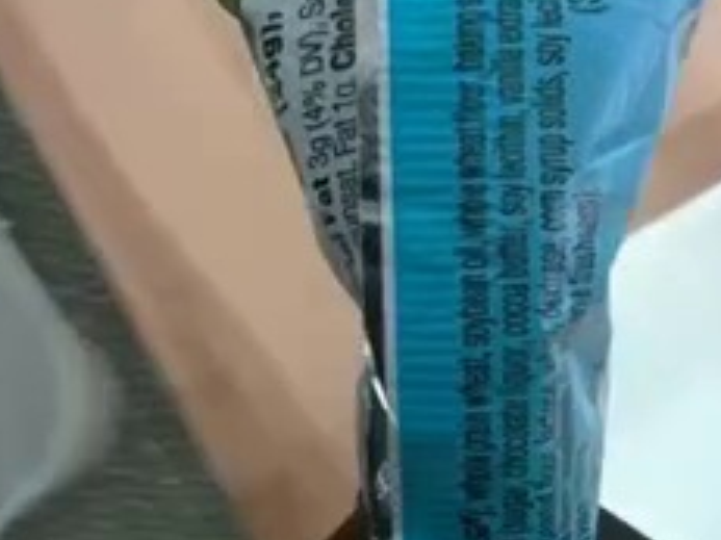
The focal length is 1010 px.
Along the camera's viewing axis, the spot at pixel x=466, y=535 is 0.074 m out.
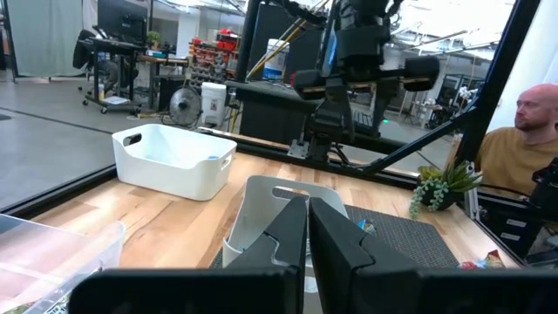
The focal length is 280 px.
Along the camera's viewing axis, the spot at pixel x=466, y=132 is 0.877 m out.
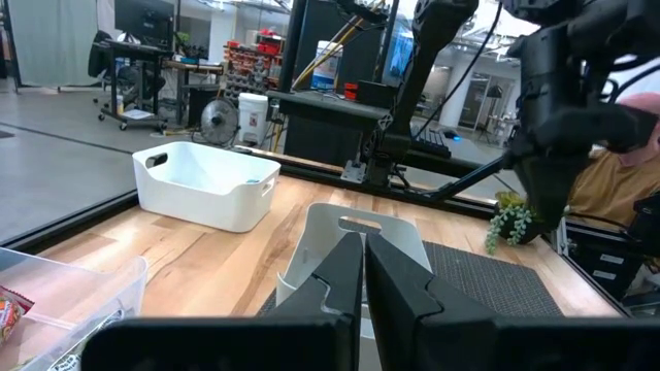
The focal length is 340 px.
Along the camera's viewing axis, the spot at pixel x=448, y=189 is 0.814 m out.
